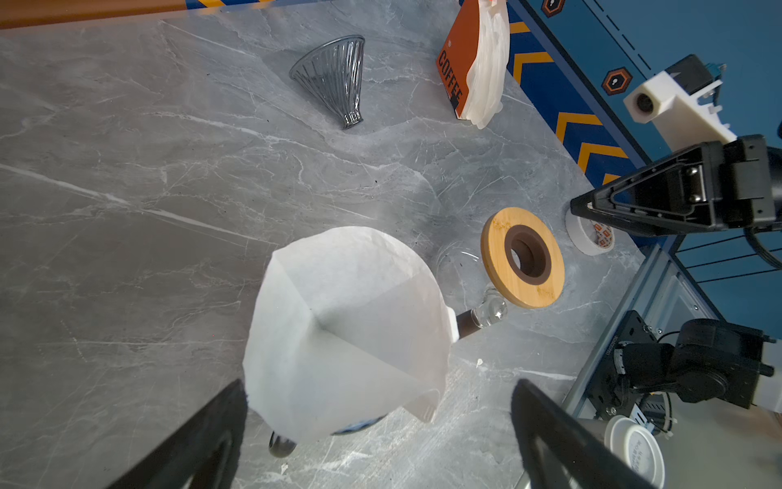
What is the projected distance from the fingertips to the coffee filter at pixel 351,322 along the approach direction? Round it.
Estimated 9 cm.

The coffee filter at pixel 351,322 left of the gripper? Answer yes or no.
yes

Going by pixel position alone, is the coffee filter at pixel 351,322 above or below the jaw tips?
The coffee filter at pixel 351,322 appears above the jaw tips in the image.

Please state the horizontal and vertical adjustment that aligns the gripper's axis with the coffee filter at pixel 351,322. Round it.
Go 2 cm left and 5 cm down.

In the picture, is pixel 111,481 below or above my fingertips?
Pixel 111,481 appears below the fingertips in the picture.

